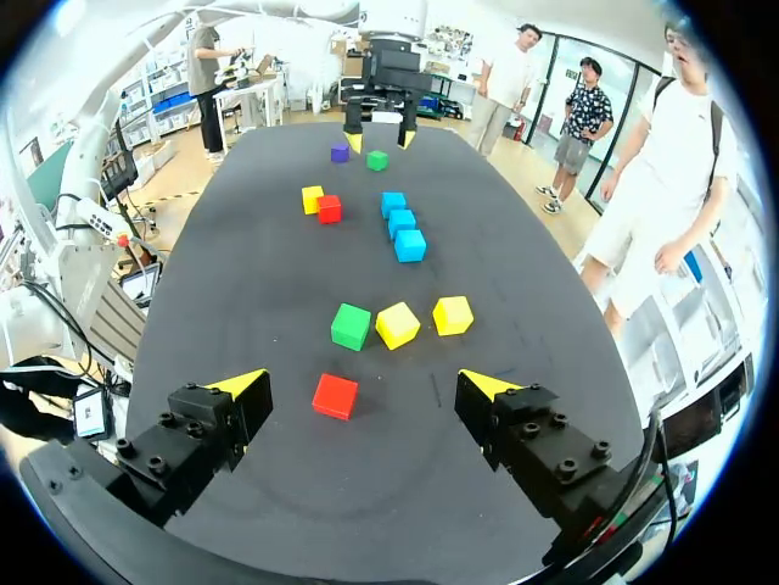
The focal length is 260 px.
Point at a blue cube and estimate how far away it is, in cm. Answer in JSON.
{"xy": [409, 240], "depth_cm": 31.2}
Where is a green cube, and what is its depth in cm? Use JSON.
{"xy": [349, 326], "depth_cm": 23.1}
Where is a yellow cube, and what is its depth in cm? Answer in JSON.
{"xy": [453, 316], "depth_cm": 24.8}
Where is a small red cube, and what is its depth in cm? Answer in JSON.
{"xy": [336, 393], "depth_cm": 19.2}
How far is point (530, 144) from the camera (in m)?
3.35
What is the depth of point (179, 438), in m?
0.05
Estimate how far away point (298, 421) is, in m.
0.20
